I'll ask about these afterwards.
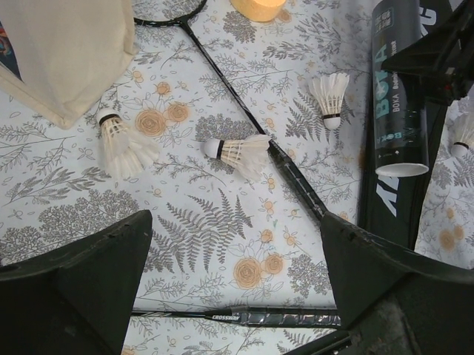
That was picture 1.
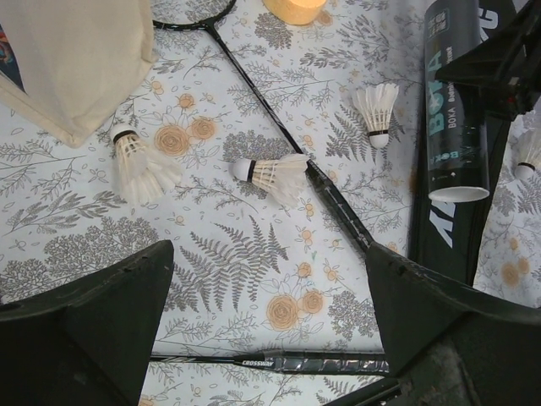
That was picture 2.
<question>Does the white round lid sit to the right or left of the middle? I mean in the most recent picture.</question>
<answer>right</answer>
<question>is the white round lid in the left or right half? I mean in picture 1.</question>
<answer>right</answer>
